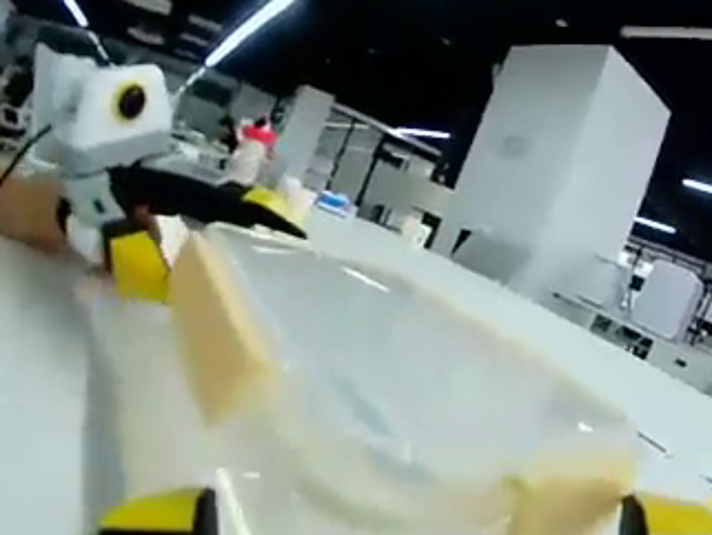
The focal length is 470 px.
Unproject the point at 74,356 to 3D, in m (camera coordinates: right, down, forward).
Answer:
(-0.145, 0.042, 0.203)

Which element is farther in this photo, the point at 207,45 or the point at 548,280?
the point at 207,45

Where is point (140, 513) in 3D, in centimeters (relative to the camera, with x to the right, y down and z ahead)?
(-5.0, 5.3, 8.5)

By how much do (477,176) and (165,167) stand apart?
11.380 feet

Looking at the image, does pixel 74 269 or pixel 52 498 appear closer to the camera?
pixel 52 498

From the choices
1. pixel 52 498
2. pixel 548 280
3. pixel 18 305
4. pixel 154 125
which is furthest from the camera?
pixel 548 280

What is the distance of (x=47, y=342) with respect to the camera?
0.660ft

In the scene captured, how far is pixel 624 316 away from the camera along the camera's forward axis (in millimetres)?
2381

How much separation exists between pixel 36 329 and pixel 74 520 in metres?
0.14

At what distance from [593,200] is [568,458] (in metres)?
3.41

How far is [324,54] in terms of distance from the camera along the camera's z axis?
5.33 m

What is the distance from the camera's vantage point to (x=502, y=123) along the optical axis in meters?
3.45

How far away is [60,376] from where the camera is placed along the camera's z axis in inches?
7.14

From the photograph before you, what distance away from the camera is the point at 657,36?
8.162 ft

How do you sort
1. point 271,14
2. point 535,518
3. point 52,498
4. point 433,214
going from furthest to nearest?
point 271,14 → point 433,214 → point 52,498 → point 535,518

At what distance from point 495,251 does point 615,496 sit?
2.02 meters

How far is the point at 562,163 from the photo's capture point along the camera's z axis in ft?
9.53

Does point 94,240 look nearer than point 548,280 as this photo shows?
Yes

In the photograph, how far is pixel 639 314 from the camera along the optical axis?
2277 mm

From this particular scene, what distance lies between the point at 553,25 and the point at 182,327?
387.4cm

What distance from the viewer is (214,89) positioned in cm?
566.1

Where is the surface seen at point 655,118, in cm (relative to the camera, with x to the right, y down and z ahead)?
(245.4, -130.8, 318.6)

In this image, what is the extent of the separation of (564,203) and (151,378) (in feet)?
10.23
